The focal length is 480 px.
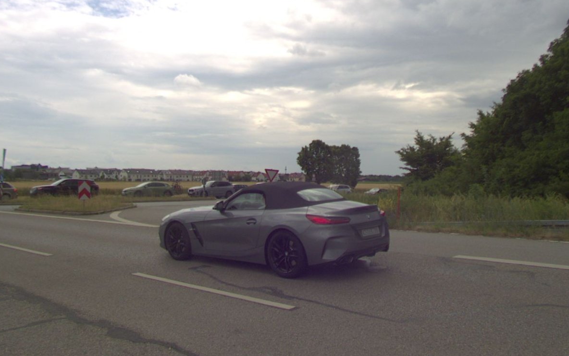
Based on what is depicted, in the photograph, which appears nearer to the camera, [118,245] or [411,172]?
[118,245]

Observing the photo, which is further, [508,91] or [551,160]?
[508,91]

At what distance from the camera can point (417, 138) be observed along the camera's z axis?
4502 cm

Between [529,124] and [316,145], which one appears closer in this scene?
[529,124]

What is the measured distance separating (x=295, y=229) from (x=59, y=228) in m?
11.0

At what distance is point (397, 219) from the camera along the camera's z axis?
5.76m

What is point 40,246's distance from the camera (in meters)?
10.8

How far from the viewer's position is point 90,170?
65.1 ft

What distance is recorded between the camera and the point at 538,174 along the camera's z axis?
20.3 meters

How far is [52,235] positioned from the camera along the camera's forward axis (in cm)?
1292

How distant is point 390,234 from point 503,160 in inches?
863

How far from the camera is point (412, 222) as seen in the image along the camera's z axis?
228 inches

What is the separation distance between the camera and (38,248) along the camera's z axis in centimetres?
1041

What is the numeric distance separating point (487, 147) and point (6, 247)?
23.6 m

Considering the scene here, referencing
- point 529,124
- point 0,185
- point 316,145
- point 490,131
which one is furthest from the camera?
point 316,145

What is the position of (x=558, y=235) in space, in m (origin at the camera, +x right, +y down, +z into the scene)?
(5.90, 1.21, 10.38)

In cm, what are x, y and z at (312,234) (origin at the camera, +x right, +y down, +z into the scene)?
(37, 72, 636)

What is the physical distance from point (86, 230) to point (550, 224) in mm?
12211

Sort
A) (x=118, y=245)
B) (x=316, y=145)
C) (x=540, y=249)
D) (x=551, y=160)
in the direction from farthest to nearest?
(x=316, y=145) → (x=551, y=160) → (x=118, y=245) → (x=540, y=249)

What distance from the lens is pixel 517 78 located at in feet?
81.2

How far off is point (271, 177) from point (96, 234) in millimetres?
14891

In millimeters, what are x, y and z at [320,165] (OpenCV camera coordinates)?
(5478, -1831, 73123)

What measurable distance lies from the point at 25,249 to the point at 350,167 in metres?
69.1
